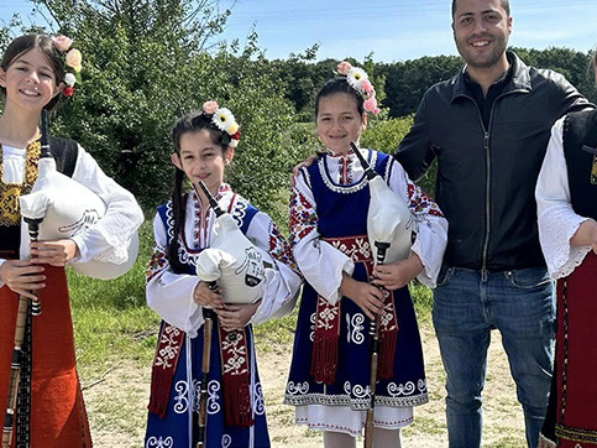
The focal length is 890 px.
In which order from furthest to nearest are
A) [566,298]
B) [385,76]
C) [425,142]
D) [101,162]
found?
[385,76], [101,162], [425,142], [566,298]

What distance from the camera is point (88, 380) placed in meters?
5.78

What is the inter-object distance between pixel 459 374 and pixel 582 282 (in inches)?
28.5

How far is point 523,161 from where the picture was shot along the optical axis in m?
3.07

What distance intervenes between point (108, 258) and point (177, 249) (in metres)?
0.26

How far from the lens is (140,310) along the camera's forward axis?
727 centimetres

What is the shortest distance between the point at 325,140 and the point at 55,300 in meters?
1.05

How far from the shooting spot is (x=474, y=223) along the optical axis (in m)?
3.14

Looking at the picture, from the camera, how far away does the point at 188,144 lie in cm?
315

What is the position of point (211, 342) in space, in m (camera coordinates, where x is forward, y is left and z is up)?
(3.15, 0.30, -0.42)

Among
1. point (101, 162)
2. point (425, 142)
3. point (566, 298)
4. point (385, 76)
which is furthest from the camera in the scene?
point (385, 76)

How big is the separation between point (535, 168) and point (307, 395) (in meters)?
1.14

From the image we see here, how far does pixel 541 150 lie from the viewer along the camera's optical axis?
121 inches

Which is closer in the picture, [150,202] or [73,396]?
[73,396]

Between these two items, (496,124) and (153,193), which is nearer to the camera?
(496,124)

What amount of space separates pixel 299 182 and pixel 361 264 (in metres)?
0.38

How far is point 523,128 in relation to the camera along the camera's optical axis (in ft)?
10.1

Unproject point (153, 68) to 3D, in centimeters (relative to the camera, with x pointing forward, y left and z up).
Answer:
(992, 155, 168)

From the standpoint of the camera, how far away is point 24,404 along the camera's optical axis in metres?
2.95

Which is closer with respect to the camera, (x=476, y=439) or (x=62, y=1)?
(x=476, y=439)

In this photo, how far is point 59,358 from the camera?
303 cm

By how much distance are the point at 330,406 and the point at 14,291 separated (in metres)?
1.11

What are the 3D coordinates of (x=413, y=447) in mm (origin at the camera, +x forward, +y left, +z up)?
(4346, -572, -1112)
